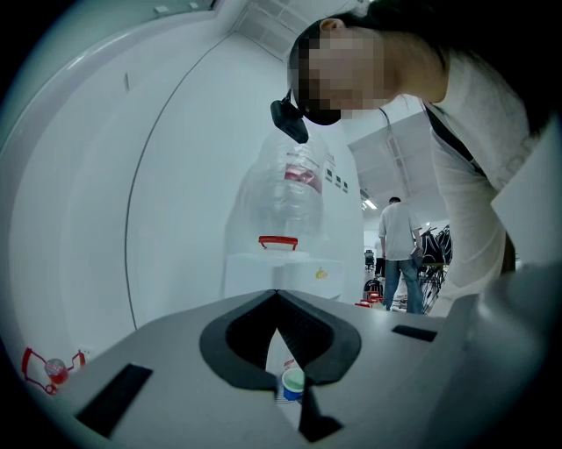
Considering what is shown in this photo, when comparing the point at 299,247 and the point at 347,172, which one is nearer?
the point at 299,247

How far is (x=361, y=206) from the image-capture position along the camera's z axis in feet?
4.844

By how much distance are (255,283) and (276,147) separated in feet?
1.407

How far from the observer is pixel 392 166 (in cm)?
329.4

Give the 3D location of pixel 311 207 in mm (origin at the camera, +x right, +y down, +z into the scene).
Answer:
(96, -50, 403)

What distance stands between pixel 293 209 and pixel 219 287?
0.362 metres

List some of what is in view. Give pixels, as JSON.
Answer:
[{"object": "far-off cup", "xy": [292, 382]}]

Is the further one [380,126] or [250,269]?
[380,126]

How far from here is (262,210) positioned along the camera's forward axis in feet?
1.289

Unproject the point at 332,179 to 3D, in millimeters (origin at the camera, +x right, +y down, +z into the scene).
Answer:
(442, -378, 1053)

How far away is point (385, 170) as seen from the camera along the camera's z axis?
11.608 feet

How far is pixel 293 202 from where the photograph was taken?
1.251ft

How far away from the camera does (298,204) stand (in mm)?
383

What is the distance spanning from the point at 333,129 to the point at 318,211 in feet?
5.009

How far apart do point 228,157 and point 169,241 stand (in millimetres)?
389

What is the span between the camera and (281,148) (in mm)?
417

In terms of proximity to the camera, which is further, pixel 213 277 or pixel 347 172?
pixel 347 172

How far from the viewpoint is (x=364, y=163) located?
3.564m
